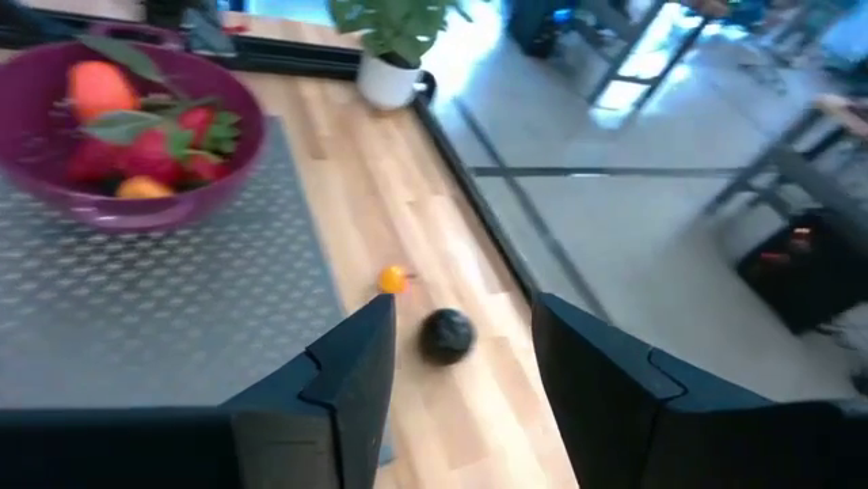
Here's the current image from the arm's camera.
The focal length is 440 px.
<question>After spinning the image half a turn, is the smooth round orange fruit at (101, 94) on the right-hand side?</question>
<answer>Yes.</answer>
<question>Relative to the gripper in the camera image, which side does the smooth round orange fruit at (101, 94) leave unoccupied, left or right?</question>
<answer>Right.</answer>
<question>If a right-to-left scan line sweeps across the photo, does it pass the gripper before or after the green leaf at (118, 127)?</question>
<answer>Before.</answer>
<question>If someone accidentally deleted half the image and the green leaf survived, which half went, left or right?</question>
<answer>Right.</answer>
<question>A gripper starting at the camera moves straight at a fixed speed. Which of the small orange fruit at (393, 276) or the green leaf takes less time to reach?</question>
<answer>The green leaf.</answer>
<question>Would it be incorrect to say the small orange fruit at (393, 276) sits farther from the lens than the green leaf?</question>
<answer>No.</answer>
